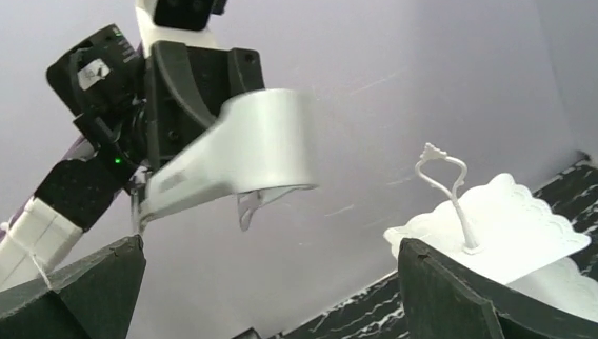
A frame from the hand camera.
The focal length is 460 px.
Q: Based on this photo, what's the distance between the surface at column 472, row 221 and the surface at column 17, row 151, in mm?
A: Close to 675 millimeters.
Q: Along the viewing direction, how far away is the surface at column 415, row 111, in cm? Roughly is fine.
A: Around 83 centimeters.
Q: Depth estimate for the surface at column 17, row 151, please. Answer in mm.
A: Maybe 713 millimeters.
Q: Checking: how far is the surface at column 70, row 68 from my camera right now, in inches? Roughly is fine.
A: About 14 inches.
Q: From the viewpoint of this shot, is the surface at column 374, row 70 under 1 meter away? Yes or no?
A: yes
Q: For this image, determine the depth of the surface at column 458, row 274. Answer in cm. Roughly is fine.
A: It's about 11 centimeters away.
